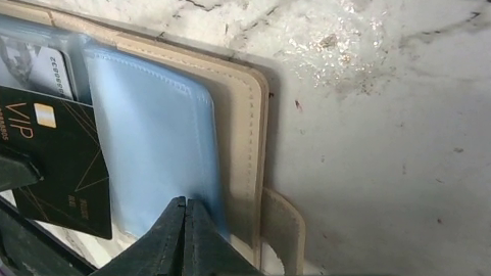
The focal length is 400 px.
Q1. Which way should the end effector shift to line up with the dark VIP credit card near (62, 168), left or right? Reply in plain English.
A1. Left, that's it.

Q2. What is the forward (approach-axis) distance from the jaw tips to the light blue sleeve near (154, 142)? Use cm. Reply in plain English.
A2. Around 1.5 cm to go.

Q3. Estimate the straight-line distance from the gripper tips to the pale printed card near (27, 60). Use cm. Reply in plain English.
A3. The gap is 9.0 cm.

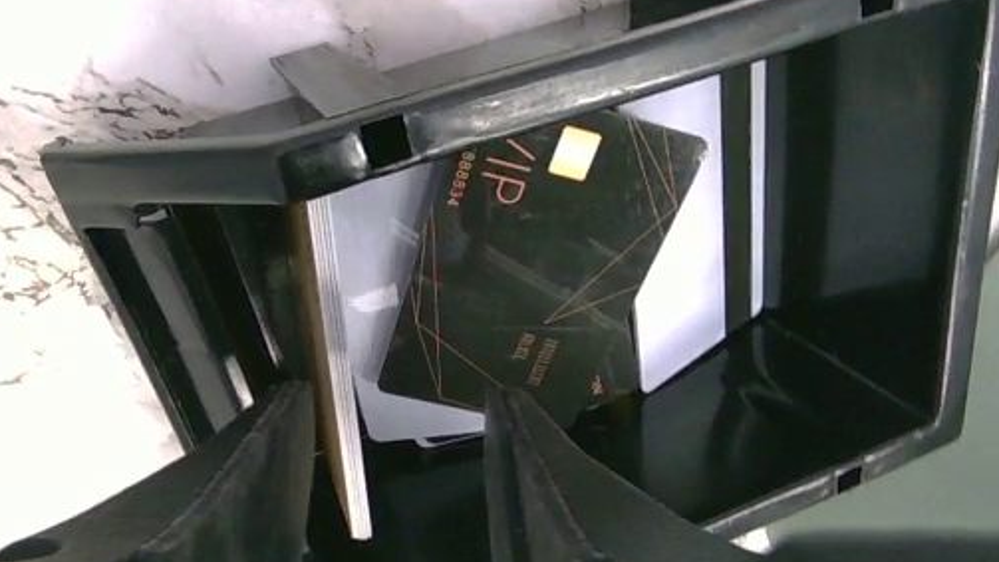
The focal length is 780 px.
Q4. Which way should the end effector shift to line up with the card holder near (904, 215), left or right? Reply in plain English.
A4. Right, that's it.

Q5. What is the forward (approach-axis) distance from the jaw tips to the black card near (549, 267)? Use cm. Reply in plain English.
A5. Around 4.3 cm to go.

